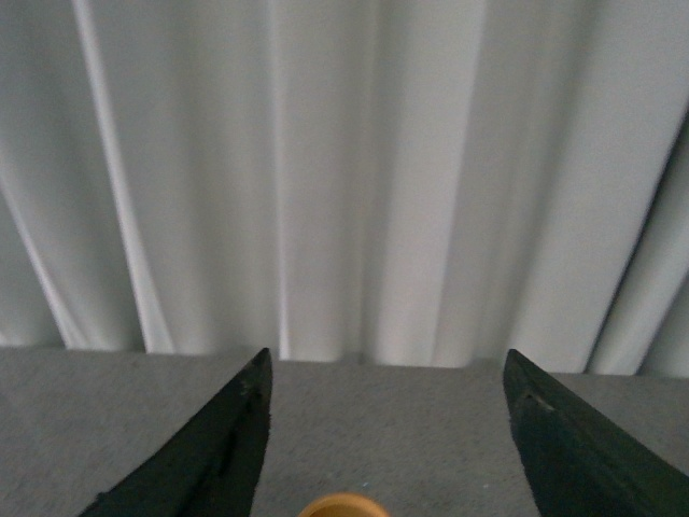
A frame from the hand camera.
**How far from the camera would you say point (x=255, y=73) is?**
0.450 m

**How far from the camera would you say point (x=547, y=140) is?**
0.469 m

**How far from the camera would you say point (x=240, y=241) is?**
0.582 m

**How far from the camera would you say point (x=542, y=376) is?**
0.088 m

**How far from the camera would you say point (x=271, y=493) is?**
0.468 m

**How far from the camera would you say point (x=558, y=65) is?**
0.426 m

